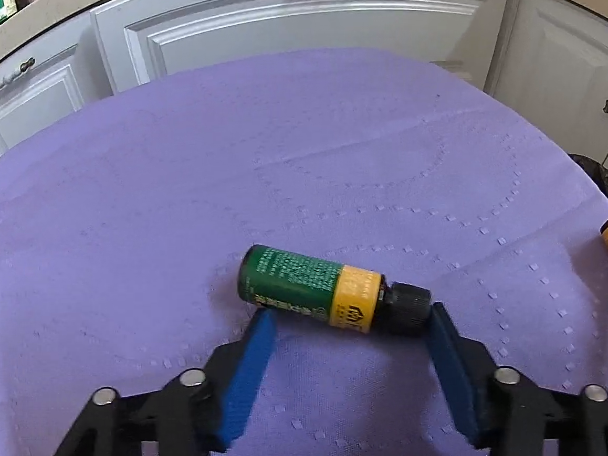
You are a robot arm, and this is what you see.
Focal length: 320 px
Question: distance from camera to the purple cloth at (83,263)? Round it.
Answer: 5 inches.

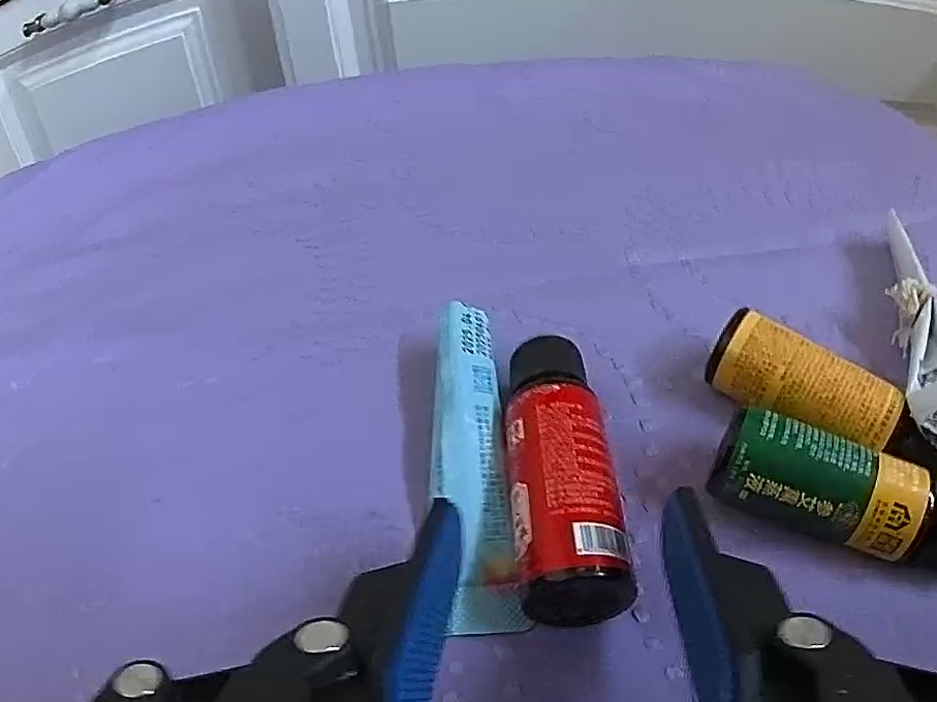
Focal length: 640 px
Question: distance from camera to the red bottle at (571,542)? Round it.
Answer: 5 inches.

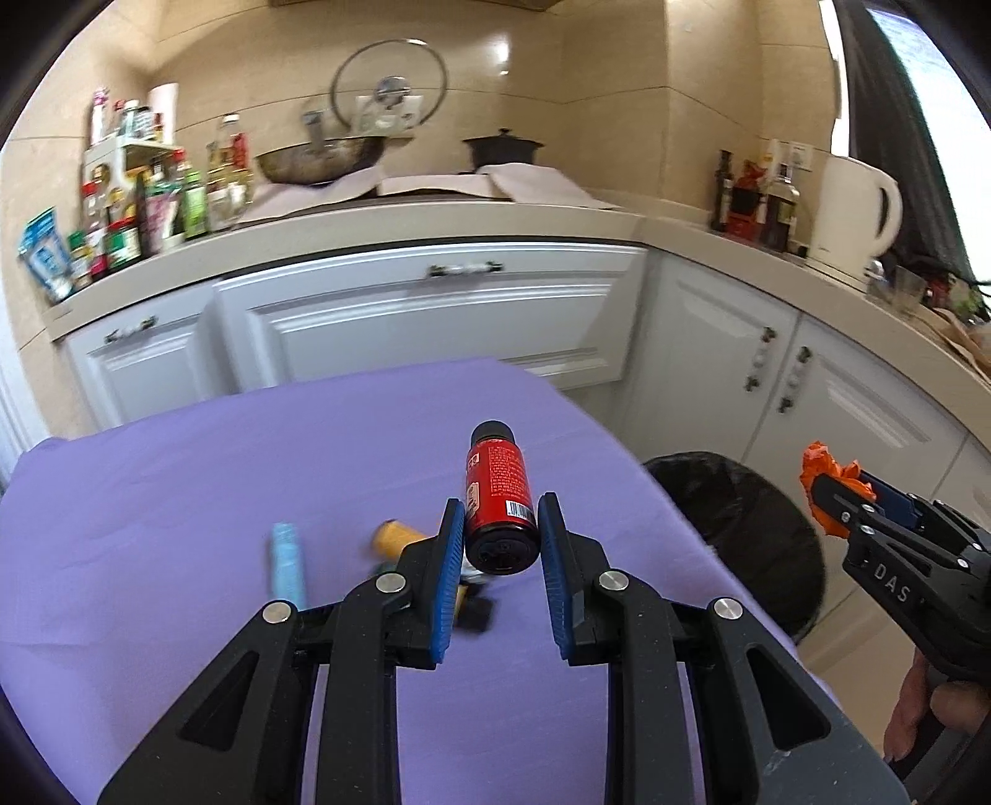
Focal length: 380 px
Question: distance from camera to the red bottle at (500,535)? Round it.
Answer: 4 inches.

